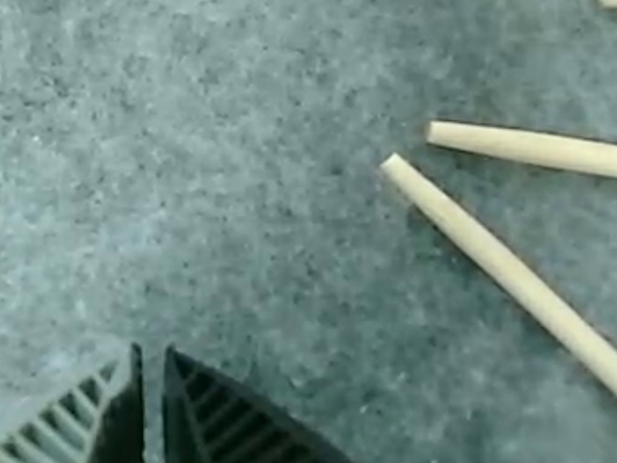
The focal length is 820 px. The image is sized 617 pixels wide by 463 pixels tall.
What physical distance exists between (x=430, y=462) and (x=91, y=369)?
0.185 feet

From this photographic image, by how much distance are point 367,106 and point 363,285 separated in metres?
0.029

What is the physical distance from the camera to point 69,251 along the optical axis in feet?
0.415

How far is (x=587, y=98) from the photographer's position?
14.3 centimetres

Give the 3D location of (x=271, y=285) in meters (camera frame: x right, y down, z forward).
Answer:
(-0.006, 0.009, 0.132)

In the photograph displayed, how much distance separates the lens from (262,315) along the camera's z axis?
131mm

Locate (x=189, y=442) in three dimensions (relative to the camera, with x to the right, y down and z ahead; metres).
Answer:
(-0.015, 0.026, 0.102)

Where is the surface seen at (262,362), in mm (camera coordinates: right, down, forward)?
(-7, 21, 131)

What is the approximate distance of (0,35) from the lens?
5.00 inches

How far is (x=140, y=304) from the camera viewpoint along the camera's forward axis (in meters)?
0.128

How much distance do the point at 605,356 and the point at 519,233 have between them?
0.075ft

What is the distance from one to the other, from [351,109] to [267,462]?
0.203ft

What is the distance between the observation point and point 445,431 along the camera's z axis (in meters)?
0.135

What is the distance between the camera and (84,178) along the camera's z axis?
0.128 metres

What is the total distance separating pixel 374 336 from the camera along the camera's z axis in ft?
0.441

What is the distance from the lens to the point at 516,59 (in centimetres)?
14.1
